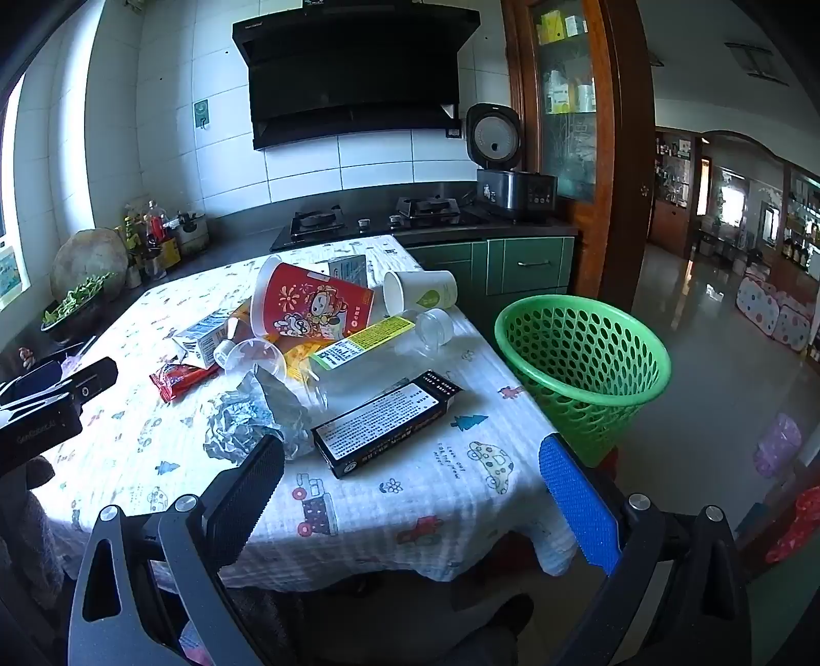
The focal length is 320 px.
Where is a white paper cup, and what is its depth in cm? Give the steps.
Pixel: (421, 297)
Edges: (383, 294), (457, 292)
Apparent span = sqrt((457 - 383)**2 + (294 - 292)**2) = 74 px
Physical span ~ 9.8 cm
Distance from the camera = focal length * physical span / apparent span = 320 * 9.8 / 74 = 42.4 cm
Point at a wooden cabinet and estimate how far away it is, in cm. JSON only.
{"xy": [564, 128], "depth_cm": 97.2}
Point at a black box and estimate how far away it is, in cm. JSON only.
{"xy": [387, 423], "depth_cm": 24.2}
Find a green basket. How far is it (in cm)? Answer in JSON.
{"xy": [585, 359], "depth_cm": 51.8}
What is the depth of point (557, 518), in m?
0.231
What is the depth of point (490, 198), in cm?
106.9
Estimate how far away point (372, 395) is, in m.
0.300
